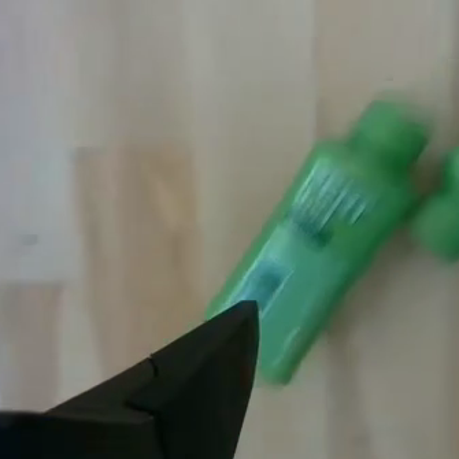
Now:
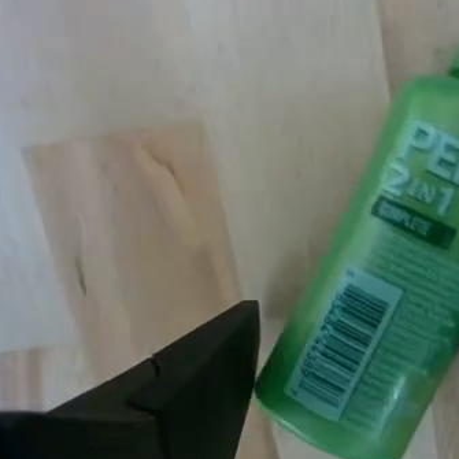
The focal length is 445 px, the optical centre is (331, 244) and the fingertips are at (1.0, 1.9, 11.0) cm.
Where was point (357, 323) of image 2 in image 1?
[265, 286]
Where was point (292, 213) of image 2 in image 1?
[241, 214]
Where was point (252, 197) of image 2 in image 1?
[216, 199]
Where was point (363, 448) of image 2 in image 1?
[266, 369]
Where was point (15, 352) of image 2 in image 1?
[44, 286]
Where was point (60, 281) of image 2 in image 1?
[81, 239]
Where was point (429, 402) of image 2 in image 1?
[311, 343]
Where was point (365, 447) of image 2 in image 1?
[267, 368]
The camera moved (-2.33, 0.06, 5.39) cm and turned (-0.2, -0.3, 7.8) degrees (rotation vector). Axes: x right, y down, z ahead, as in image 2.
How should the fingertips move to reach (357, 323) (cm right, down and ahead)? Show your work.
Same point in image 1: (265, 286)
Lens distortion: small
With the camera's turn undone = (265, 286) rotated by (0.2, 0.3, -7.8) degrees = (274, 293)
Shift in x = 274 − 357 = -83 px
Pixels from centre = 274 − 331 = -57 px
Depth = (focal length × move right − pixels from centre × move ahead) / shift = (445 × (-2.33) − (-57) × 5.39) / (-83) = (-1036.85 − (-307.23)) / (-83) = -729.62 / (-83) = 8.8 cm
Right of the camera = (x − centre x) × depth / focal length = (357 − 331) × 8.8 / 445 = 0.5 cm
Down from the camera = (y − centre y) × depth / focal length = (323 − 244) × 8.8 / 445 = 1.6 cm
Offset = (right, down, depth) − fingertips = (0.5, 1.6, 8.8) − (1.0, 1.9, 11.0) = (-0.5, -0.3, -2.2) cm
Between the fingers? maybe
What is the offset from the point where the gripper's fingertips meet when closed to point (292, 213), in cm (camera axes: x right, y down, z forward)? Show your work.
Same point in image 1: (241, 214)
Lens distortion: small
With the camera's turn undone = (241, 214) rotated by (0.2, 0.3, -7.8) degrees = (240, 225)
Shift in x = 240 − 292 = -52 px
Pixels from centre = 240 − 331 = -91 px
Depth = (focal length × move right − pixels from centre × move ahead) / shift = (445 × (-2.33) − (-91) × 5.39) / (-52) = (-1036.85 − (-490.49)) / (-52) = -546.36 / (-52) = 10.5 cm
Right of the camera = (x − centre x) × depth / focal length = (292 − 331) × 10.5 / 445 = -0.9 cm
Down from the camera = (y − centre y) × depth / focal length = (213 − 244) × 10.5 / 445 = -0.7 cm
Offset = (right, down, depth) − fingertips = (-0.9, -0.7, 10.5) − (1.0, 1.9, 11.0) = (-1.9, -2.6, -0.5) cm
Between the fingers? no
